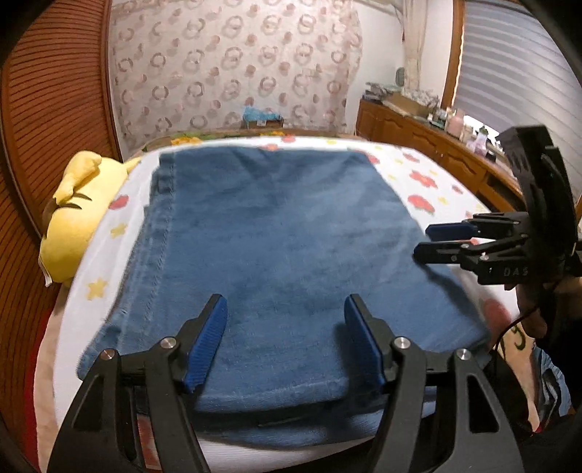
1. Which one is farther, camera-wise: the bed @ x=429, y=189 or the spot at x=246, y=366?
bed @ x=429, y=189
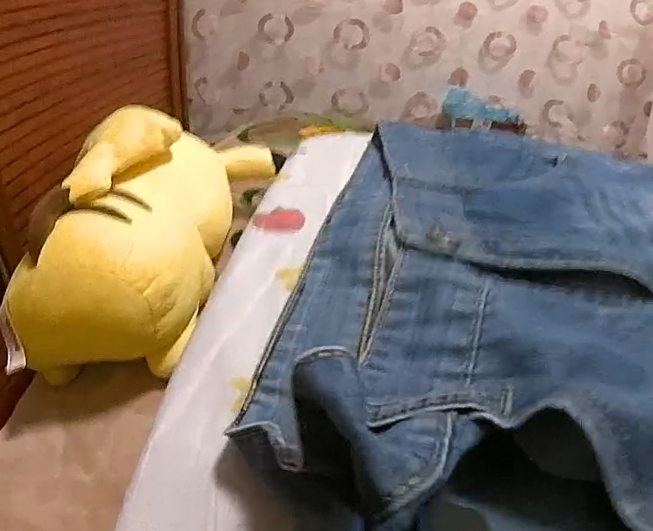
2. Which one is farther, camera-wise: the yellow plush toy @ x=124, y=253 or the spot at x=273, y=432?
yellow plush toy @ x=124, y=253
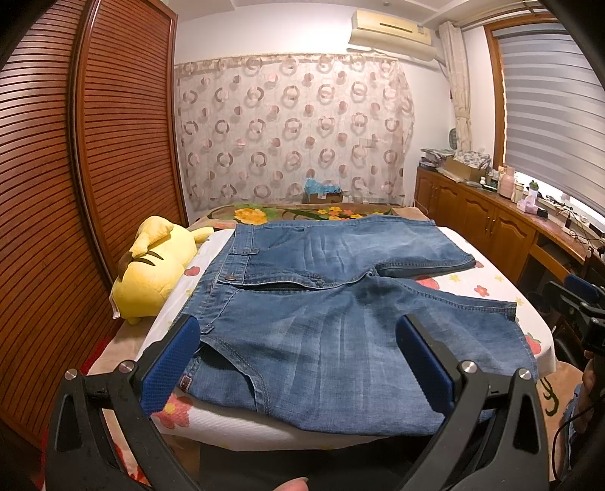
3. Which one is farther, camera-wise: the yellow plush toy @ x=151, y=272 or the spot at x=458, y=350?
yellow plush toy @ x=151, y=272
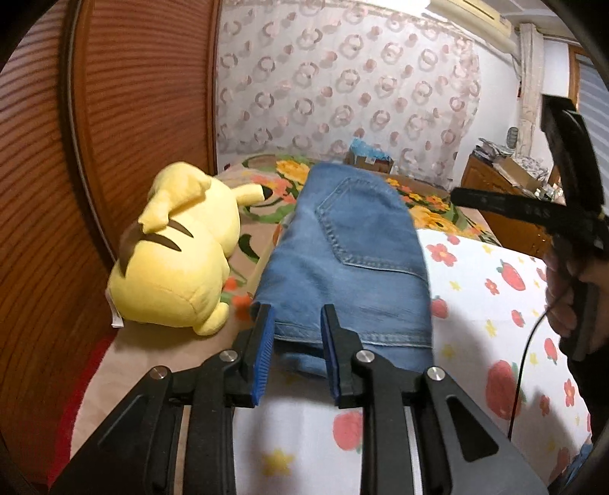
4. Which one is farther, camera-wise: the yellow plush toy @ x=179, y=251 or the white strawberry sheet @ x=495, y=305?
yellow plush toy
